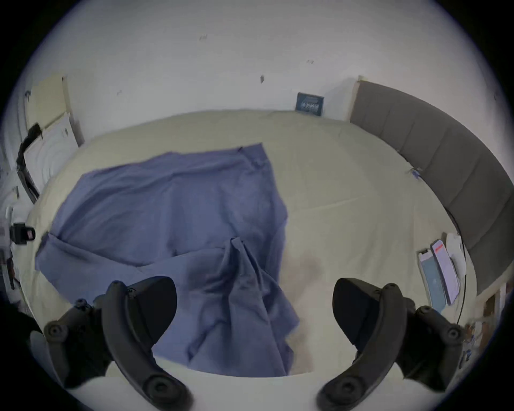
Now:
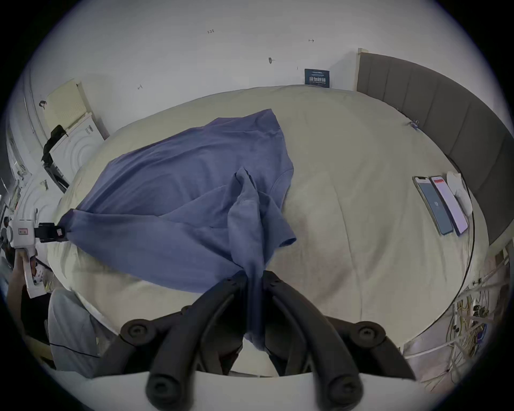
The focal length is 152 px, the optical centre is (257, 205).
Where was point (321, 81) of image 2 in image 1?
[313, 108]
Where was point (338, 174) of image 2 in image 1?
[340, 273]
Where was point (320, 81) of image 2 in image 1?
[313, 108]
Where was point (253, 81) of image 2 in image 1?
[240, 101]
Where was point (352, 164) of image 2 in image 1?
[358, 253]
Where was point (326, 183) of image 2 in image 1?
[325, 291]
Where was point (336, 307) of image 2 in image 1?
out of view
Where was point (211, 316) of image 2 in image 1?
on the gripper
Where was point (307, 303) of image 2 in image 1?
on the gripper
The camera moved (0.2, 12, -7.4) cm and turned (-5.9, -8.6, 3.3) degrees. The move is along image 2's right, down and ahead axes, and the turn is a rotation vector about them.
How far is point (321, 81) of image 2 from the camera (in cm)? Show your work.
Same point in image 1: (313, 108)
Lens distortion: too large to triangulate
Depth ~ 73.4 cm
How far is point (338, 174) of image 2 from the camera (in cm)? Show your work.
Same point in image 1: (340, 273)
Lens distortion: too large to triangulate
Depth ~ 23.3 cm
